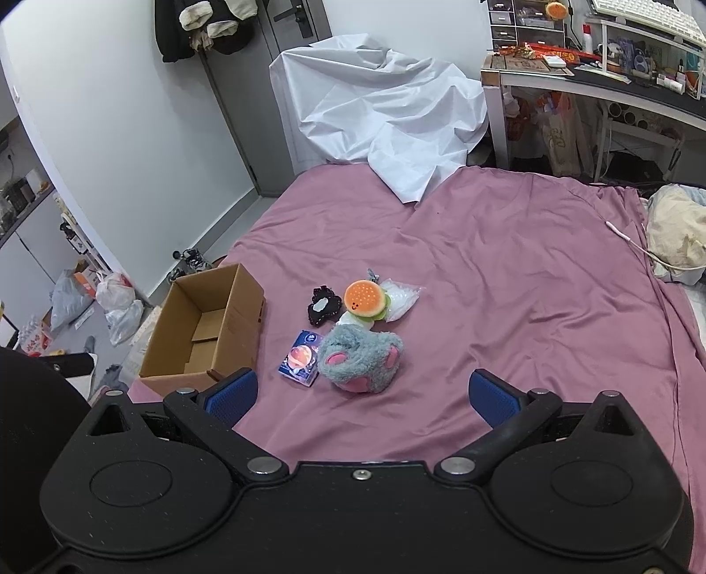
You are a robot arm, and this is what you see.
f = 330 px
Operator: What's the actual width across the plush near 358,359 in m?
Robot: about 0.097 m
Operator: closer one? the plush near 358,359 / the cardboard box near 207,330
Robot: the plush
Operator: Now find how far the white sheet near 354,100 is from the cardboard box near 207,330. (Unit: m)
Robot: about 0.758 m
